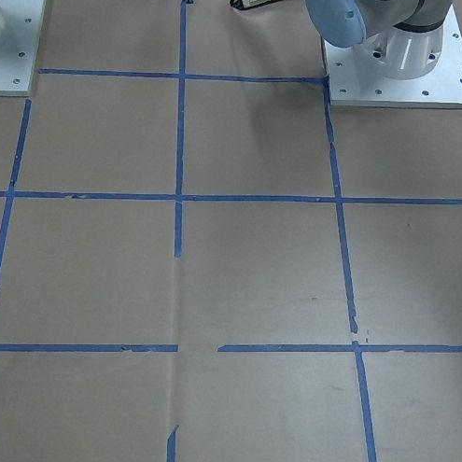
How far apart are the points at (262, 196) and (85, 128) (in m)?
0.305
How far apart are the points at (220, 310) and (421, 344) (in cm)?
27.3
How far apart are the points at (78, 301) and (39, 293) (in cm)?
5.6
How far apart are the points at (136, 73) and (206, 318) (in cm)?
46.5
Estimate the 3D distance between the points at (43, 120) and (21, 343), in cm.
37.9
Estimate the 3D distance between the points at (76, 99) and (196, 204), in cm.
28.1
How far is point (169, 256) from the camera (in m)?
0.919
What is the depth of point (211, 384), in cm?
83.1
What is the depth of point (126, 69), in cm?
109.5
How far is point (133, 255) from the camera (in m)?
0.917
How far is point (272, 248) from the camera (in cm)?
93.5
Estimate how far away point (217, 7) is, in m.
1.173
